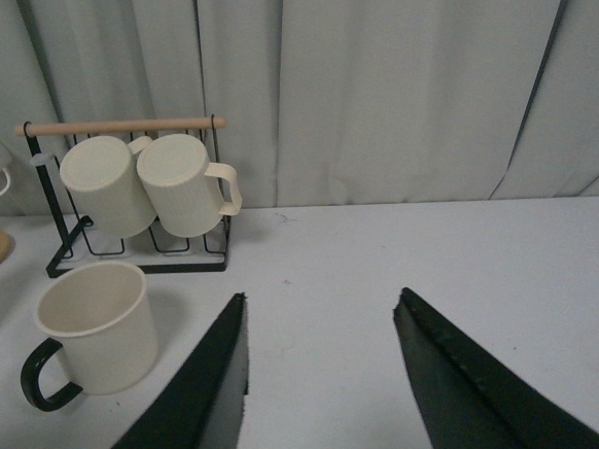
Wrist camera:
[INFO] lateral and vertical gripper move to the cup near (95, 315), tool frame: Left 18.2 cm / down 22.6 cm.
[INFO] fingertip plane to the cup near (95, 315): 21.9 cm.
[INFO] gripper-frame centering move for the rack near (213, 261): Left 8.2 cm / down 25.4 cm.
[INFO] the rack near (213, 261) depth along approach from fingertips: 34.4 cm.
